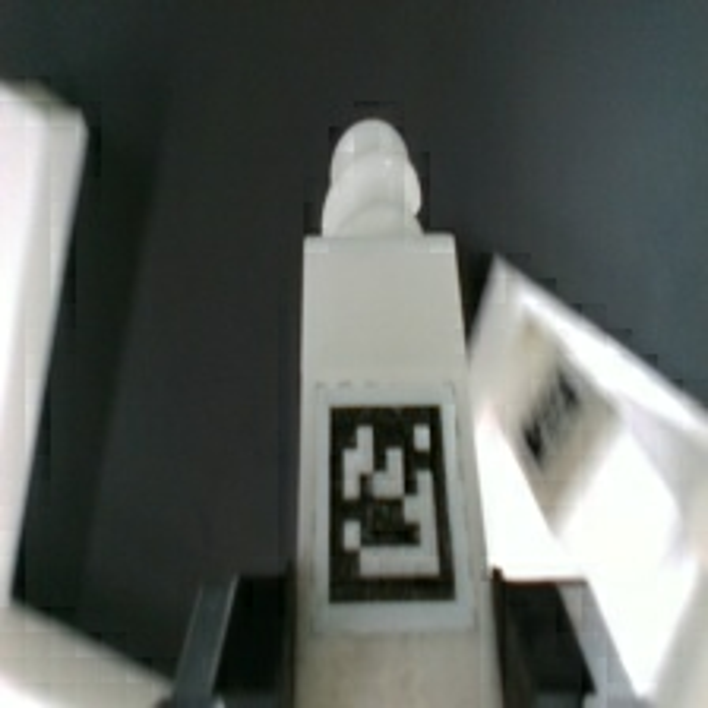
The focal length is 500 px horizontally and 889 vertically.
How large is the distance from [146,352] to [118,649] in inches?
3.78

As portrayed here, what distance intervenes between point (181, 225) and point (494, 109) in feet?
0.507

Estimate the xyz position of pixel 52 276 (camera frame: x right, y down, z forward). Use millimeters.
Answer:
(-147, -19, 240)

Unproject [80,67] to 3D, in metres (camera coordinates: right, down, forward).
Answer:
(-0.128, -0.073, 0.230)

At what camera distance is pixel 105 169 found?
23.6 cm

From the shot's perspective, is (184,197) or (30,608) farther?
(30,608)

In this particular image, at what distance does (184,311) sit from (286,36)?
8.9 centimetres

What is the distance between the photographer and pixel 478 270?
25.2 cm

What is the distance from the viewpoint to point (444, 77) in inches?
9.44

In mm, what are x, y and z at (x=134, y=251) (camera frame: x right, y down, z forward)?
(-109, -26, 242)

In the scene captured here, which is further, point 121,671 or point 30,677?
point 121,671

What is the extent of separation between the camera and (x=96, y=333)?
0.812 feet

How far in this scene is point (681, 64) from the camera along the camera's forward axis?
24.3cm

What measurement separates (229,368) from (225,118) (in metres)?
0.068

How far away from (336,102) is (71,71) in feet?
0.401

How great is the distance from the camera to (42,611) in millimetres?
267

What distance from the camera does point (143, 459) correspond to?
0.257m

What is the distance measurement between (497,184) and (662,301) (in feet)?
0.305

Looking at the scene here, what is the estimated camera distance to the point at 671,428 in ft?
0.863

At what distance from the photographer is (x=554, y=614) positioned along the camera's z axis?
2.82 inches

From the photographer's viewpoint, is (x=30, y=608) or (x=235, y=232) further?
(x=30, y=608)
